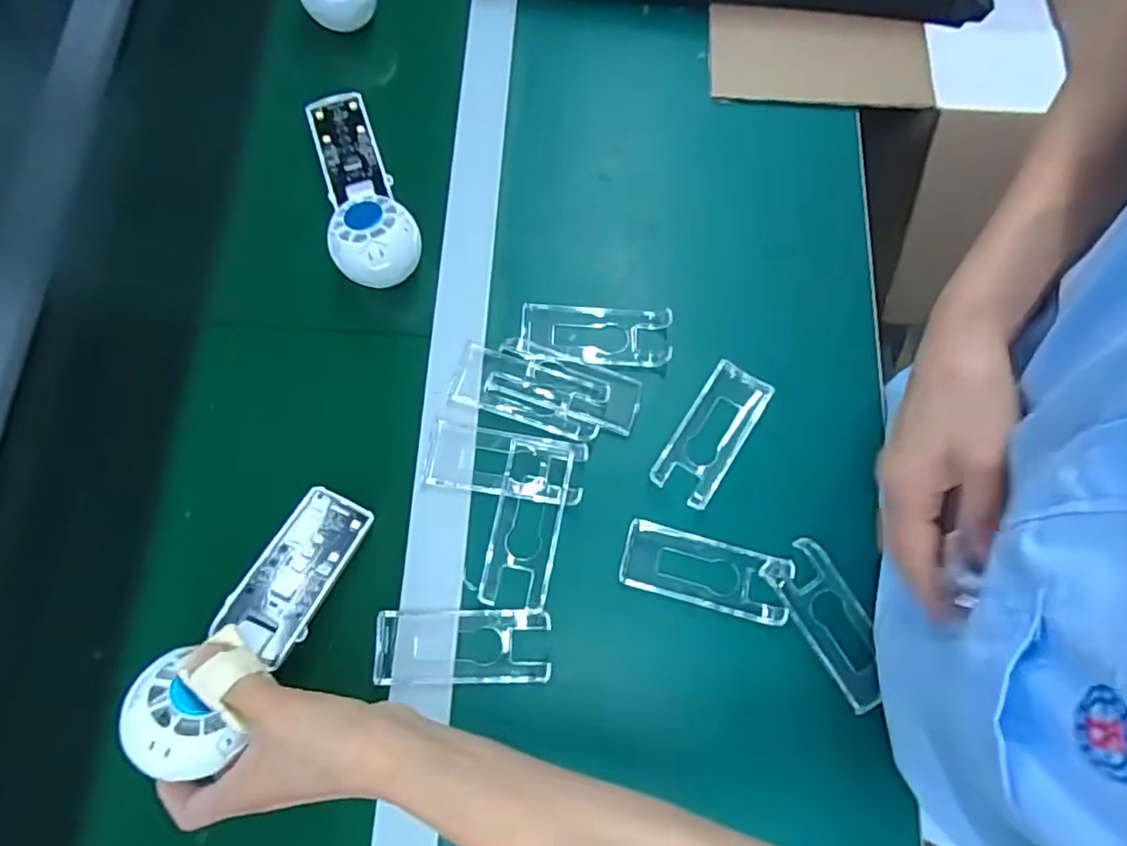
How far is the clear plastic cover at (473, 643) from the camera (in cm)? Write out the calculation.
Edge pixels: (373, 666), (551, 664)
Real span ≈ 11.4 cm
Span in pixels = √((551 − 373)² + (666 − 664)²) = 178 px
Focal length ≈ 620 px
Distance from the camera = focal length × real span / span in pixels = 620 × 11.4 / 178 = 39.7 cm
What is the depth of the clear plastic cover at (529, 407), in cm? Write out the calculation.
Edge pixels: (453, 379), (599, 428)
Real span ≈ 11.1 cm
Span in pixels = √((599 − 453)² + (428 − 379)²) = 154 px
Distance from the camera = focal length × real span / span in pixels = 620 × 11.1 / 154 = 44.7 cm
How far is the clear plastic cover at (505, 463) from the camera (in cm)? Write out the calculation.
Edge pixels: (426, 463), (582, 490)
Real span ≈ 10.9 cm
Span in pixels = √((582 − 426)² + (490 − 463)²) = 158 px
Distance from the camera = focal length × real span / span in pixels = 620 × 10.9 / 158 = 42.8 cm
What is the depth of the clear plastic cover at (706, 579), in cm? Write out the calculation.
Edge pixels: (620, 562), (788, 609)
Real span ≈ 11.6 cm
Span in pixels = √((788 − 620)² + (609 − 562)²) = 174 px
Distance from the camera = focal length × real span / span in pixels = 620 × 11.6 / 174 = 41.3 cm
